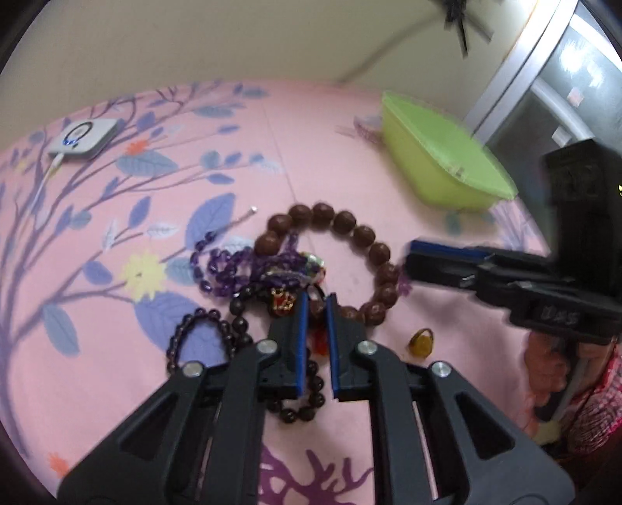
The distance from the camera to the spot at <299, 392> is 6.9 centimetres.
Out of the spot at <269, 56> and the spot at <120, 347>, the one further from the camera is the spot at <269, 56>.
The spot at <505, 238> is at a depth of 26.5 centimetres.
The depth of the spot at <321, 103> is 30.1 centimetres.
